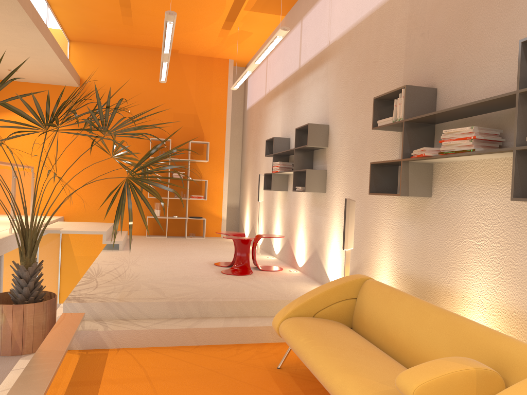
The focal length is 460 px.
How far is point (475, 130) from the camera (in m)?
2.683
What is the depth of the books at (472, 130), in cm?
269.1
